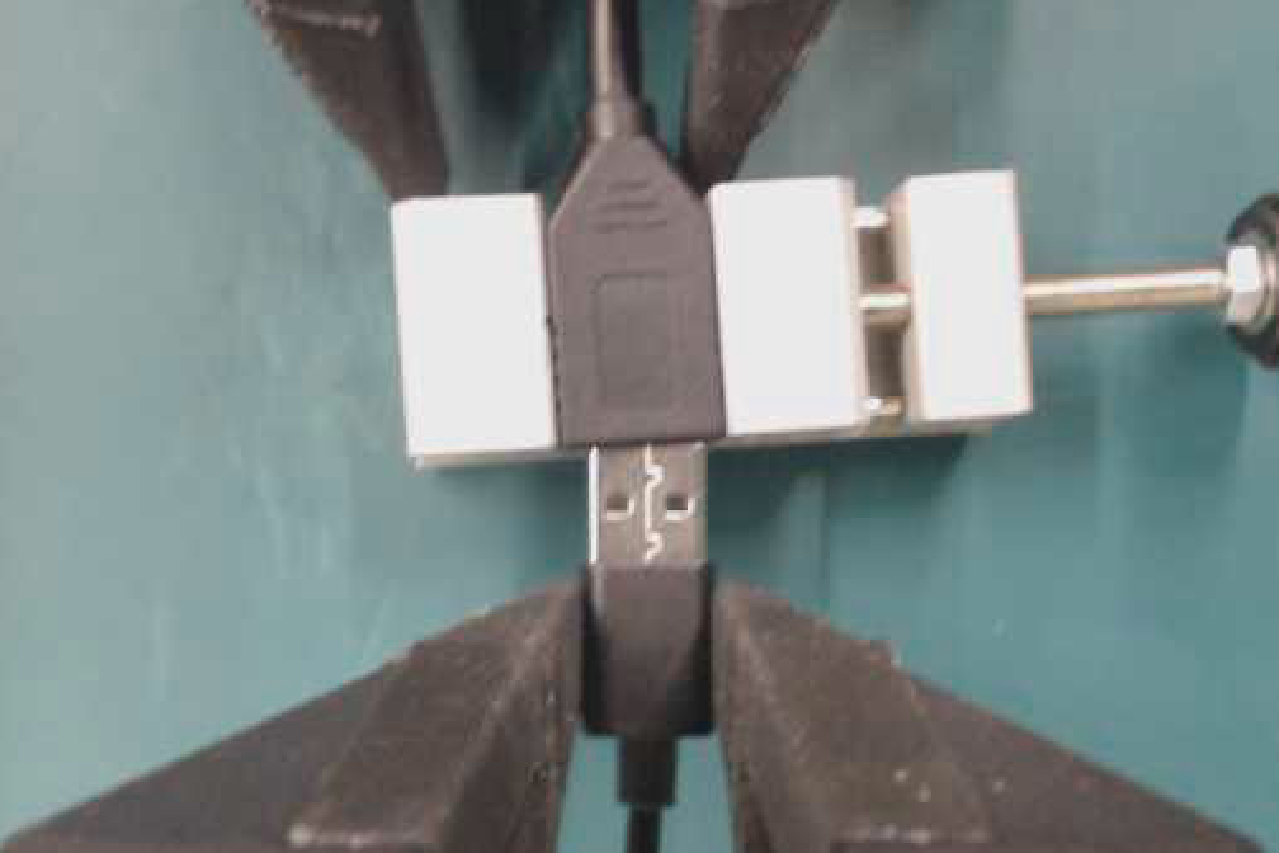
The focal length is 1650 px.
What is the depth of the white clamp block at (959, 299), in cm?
16.4
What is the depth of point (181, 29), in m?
0.18
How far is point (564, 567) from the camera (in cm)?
18.4
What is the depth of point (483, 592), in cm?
18.3
